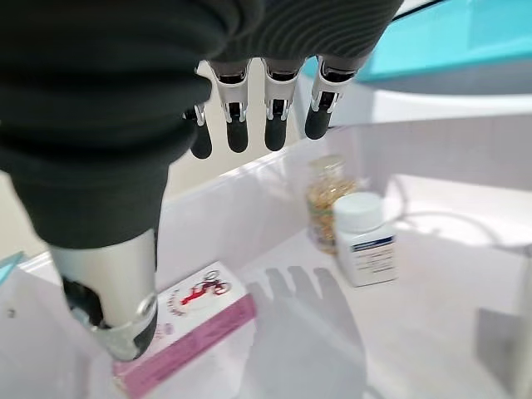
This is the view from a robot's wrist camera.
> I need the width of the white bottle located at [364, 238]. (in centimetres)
Approximately 4.6 cm
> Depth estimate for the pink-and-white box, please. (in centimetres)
Approximately 21.5 cm
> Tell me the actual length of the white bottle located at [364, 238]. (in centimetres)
Approximately 7.8 cm
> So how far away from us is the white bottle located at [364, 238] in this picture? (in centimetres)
Approximately 20.7 cm
